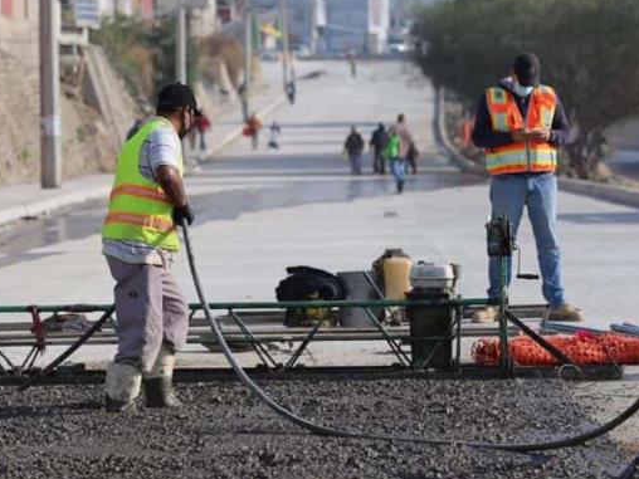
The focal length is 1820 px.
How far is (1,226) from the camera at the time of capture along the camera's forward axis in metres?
29.3

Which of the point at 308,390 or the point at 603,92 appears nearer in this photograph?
the point at 308,390

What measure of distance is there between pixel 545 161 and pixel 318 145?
202ft

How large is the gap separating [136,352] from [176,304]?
0.44 metres

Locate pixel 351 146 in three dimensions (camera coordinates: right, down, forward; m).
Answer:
(0.98, -2.85, 55.80)

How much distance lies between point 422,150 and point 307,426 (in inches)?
2506

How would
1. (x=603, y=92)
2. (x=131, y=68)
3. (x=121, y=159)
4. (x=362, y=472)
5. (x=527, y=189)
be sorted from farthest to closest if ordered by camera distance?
(x=131, y=68)
(x=603, y=92)
(x=527, y=189)
(x=121, y=159)
(x=362, y=472)

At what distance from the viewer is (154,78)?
256 ft

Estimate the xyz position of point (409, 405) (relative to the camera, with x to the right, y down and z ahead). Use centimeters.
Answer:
(47, 86, 944)

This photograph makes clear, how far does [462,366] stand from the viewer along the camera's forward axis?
10.4 meters

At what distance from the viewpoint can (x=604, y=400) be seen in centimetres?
951

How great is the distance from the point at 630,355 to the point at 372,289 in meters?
2.10

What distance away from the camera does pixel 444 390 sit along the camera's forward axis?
9.92 m

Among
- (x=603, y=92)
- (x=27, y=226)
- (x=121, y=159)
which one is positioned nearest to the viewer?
(x=121, y=159)

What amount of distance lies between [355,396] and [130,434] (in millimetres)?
1528

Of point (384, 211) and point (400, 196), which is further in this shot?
point (400, 196)

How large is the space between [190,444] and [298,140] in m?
70.8

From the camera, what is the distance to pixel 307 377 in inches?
408

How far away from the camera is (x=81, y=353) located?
12.1 meters

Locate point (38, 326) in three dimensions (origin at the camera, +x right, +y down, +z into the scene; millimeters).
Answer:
(-1625, 502, 10588)

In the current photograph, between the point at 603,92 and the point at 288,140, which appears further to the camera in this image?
the point at 288,140

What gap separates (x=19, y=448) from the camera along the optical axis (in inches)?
332

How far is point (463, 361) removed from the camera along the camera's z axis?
437 inches
